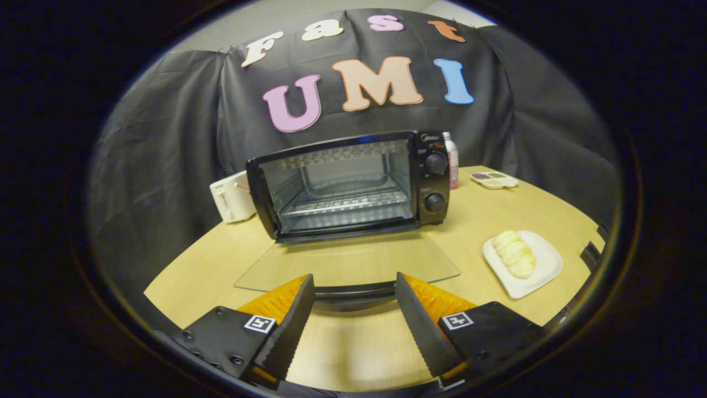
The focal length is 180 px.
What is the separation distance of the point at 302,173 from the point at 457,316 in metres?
0.47

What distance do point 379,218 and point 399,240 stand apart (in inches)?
2.38

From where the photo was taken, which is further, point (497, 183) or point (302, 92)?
point (302, 92)

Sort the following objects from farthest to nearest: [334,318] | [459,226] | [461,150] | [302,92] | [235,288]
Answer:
[461,150]
[302,92]
[459,226]
[235,288]
[334,318]

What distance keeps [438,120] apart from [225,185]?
33.98 inches

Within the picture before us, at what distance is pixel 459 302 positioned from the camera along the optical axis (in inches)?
3.25

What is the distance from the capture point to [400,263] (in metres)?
0.26

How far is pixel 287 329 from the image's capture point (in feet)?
0.22

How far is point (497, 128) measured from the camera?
64.3 cm

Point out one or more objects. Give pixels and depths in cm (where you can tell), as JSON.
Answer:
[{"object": "table", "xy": [475, 221], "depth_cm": 32.9}, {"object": "door handle", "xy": [355, 291]}]

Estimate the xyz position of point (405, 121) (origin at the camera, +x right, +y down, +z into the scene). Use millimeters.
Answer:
(198, -405, 664)

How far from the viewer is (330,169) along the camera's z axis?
482mm

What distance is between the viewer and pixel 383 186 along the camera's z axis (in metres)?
0.46

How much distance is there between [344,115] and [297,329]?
77.2 cm

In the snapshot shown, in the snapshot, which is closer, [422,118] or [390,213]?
[390,213]

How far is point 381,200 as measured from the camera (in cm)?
35.5

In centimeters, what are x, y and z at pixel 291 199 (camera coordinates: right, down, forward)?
(-13.9, -1.7, 36.4)

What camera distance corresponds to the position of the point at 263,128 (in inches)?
27.19
